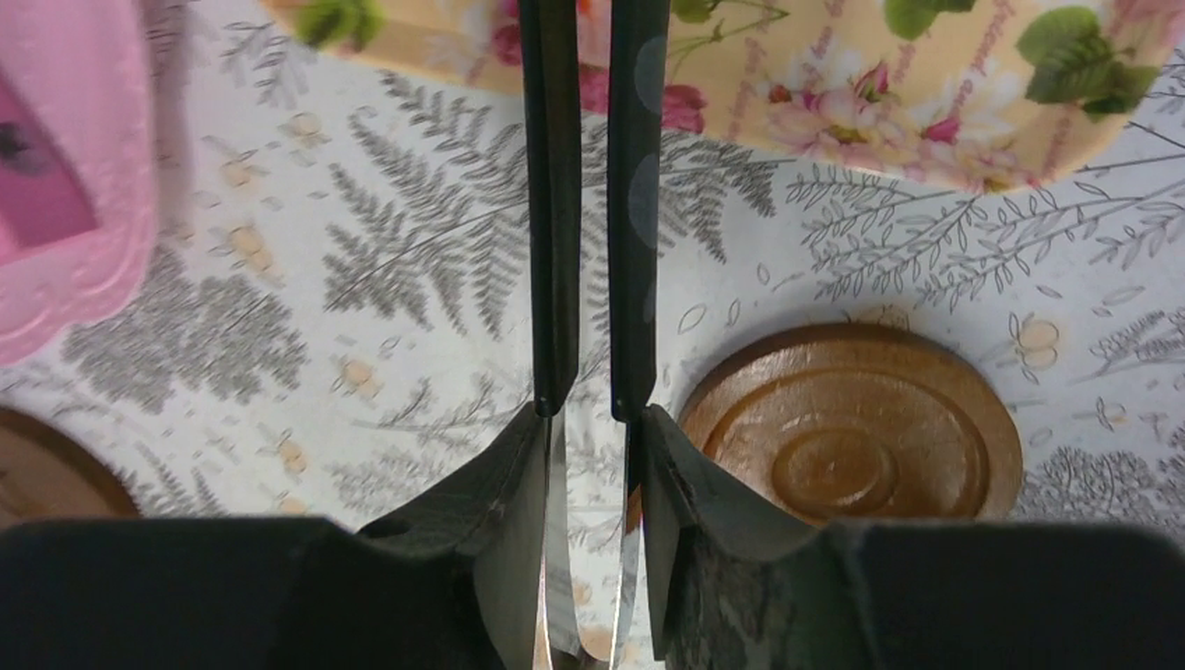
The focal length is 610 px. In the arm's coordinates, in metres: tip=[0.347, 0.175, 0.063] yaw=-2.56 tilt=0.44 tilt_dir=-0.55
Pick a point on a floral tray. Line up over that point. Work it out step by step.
Floral tray: pixel (969, 94)
Going straight down, the gripper lands at: (629, 321)
Offset right in the picture ≈ 0.084 m
Offset up in the picture ≈ 0.071 m
Picture right, in the arm's axes = (cos(yaw), sin(yaw)) = (cos(-2.56), sin(-2.56)) = (-0.836, -0.549)
Picture up, in the arm's axes = (-sin(yaw), cos(yaw)) = (0.549, -0.836)
Move = offset right × picture right + offset up × picture up = 0.084 × (-0.836, -0.549) + 0.071 × (0.549, -0.836) = (-0.031, -0.105) m
New position = tip + move = (0.347, 0.175) + (-0.031, -0.105) = (0.316, 0.070) m
Distance to move = √((-0.031)² + (-0.105)²) = 0.109 m
Lined up to begin with (within 0.02 m)? 0.109 ≥ 0.02, so no
